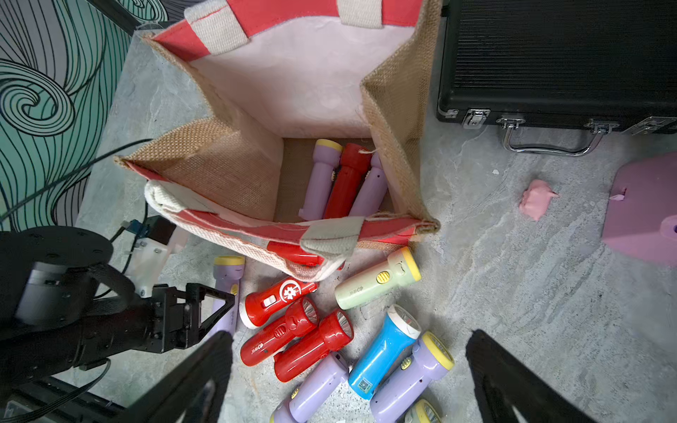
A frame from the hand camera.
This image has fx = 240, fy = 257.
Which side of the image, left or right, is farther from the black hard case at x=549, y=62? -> left
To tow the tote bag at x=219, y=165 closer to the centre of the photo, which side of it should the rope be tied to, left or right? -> right
